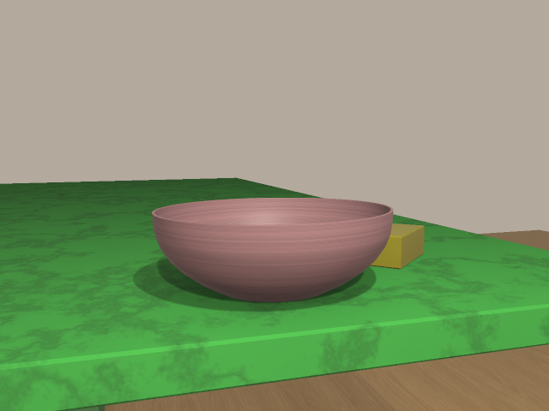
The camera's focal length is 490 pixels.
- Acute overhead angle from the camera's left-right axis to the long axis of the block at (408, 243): 58°
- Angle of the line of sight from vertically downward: 84°
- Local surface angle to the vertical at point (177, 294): 90°
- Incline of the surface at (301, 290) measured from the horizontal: 36°
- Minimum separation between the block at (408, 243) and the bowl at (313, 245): 0.022 m
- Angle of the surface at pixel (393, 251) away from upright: 0°
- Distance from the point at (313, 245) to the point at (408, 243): 0.191 m
